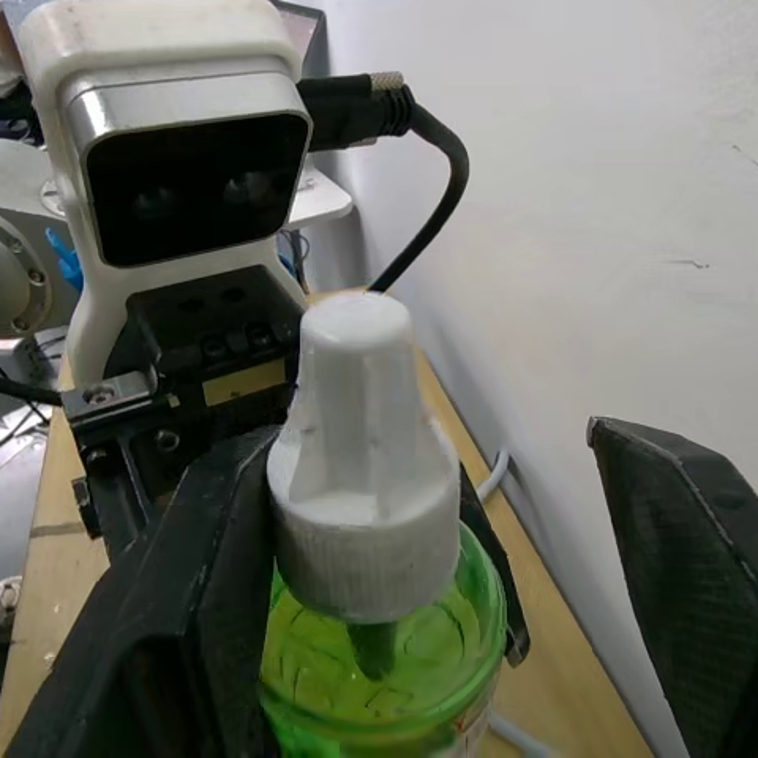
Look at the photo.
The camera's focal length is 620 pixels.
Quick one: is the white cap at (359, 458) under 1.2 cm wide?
Nope.

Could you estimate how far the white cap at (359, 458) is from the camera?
8.2 cm.

